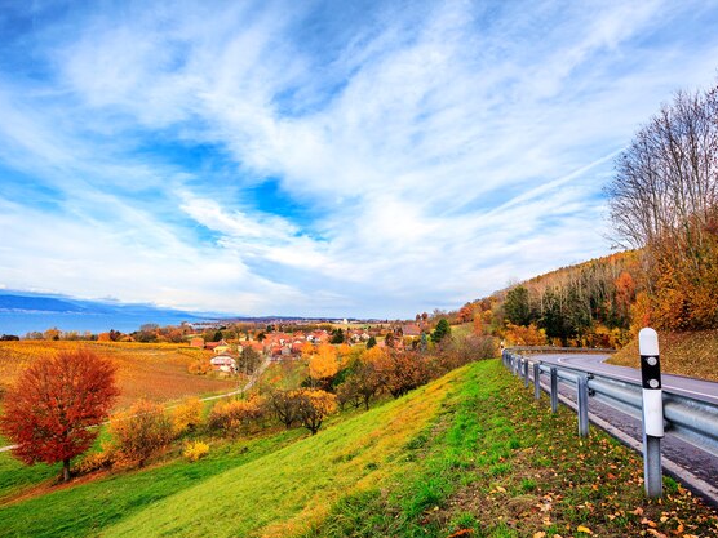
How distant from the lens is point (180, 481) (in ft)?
90.7

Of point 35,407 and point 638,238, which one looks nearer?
point 638,238

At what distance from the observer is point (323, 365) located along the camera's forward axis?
67.7 m

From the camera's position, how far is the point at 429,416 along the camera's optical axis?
12.4 m

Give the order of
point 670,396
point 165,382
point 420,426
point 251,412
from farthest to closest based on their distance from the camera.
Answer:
point 165,382, point 251,412, point 420,426, point 670,396

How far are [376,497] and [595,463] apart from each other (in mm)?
3253

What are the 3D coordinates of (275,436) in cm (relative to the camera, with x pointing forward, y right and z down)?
(4231, -900, 1832)

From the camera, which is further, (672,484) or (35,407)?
(35,407)

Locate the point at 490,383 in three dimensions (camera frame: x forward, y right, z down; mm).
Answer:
(16136, 5596, 4898)

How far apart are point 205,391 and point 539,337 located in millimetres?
59139

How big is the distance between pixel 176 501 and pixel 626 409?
69.9ft

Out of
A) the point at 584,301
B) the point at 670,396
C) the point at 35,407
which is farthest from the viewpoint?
the point at 584,301

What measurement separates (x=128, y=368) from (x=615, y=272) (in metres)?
91.0

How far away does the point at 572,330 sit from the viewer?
57515 mm

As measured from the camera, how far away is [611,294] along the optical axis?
57.9 meters

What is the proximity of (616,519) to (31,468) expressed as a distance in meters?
48.8

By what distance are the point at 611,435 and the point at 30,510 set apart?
3496cm

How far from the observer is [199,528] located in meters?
11.2

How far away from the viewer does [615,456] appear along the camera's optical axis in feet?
17.1

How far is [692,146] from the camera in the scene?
73.3ft

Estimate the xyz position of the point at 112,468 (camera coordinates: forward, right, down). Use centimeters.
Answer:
(3573, -2216, 1812)

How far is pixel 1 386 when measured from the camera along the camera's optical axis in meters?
56.6

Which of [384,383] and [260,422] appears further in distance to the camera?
[260,422]
